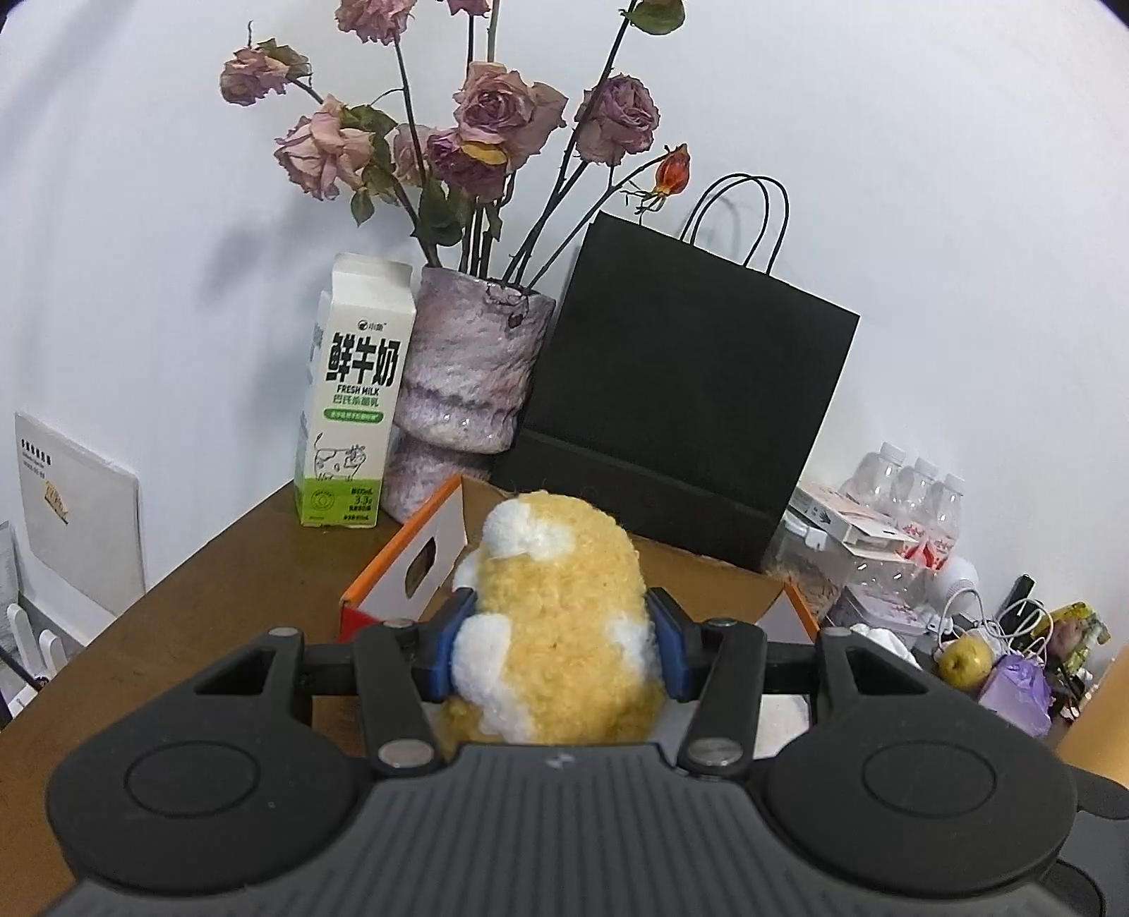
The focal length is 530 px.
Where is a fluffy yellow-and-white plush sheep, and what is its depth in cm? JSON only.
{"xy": [558, 621], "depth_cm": 11.4}
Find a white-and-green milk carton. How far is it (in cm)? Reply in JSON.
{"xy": [353, 403], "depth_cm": 40.3}
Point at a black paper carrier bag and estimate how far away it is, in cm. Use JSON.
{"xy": [678, 396], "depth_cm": 44.1}
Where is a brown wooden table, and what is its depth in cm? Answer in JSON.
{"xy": [176, 650], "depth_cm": 24.4}
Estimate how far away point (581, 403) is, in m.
0.45
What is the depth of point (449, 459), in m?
0.46
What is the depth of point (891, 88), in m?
0.41
